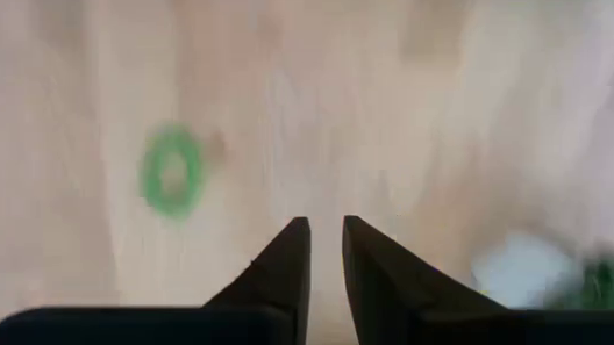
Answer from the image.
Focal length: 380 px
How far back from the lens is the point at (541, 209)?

Approx. 13.8 in

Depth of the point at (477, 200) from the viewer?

Approx. 12.8 in

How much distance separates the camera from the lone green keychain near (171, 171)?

Approx. 9.5 in

